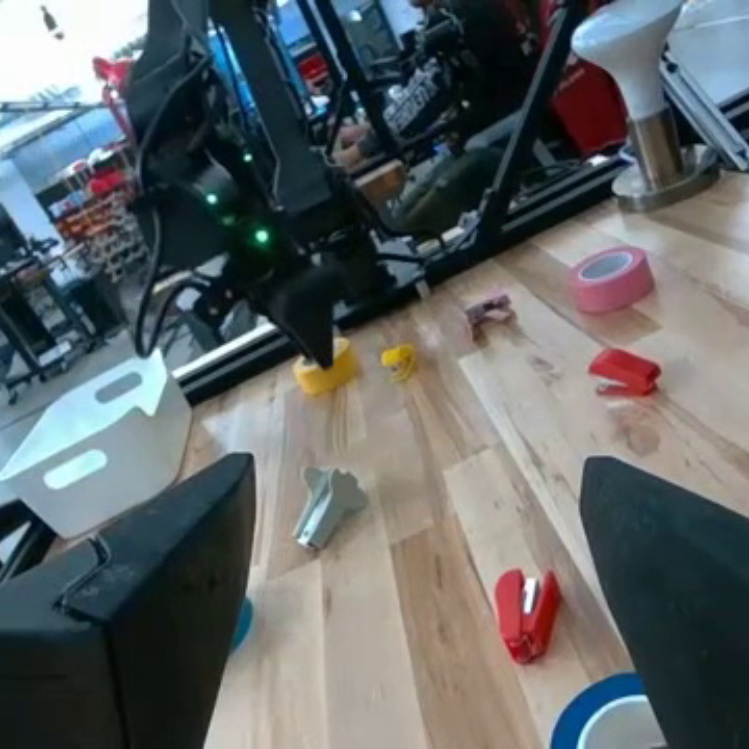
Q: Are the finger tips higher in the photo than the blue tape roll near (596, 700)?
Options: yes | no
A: yes
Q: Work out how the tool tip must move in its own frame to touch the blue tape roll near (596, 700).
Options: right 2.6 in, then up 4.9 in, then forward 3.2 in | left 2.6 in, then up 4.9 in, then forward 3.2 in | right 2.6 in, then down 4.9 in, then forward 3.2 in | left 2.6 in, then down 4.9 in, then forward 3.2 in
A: right 2.6 in, then down 4.9 in, then forward 3.2 in
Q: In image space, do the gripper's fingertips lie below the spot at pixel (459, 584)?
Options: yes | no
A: no
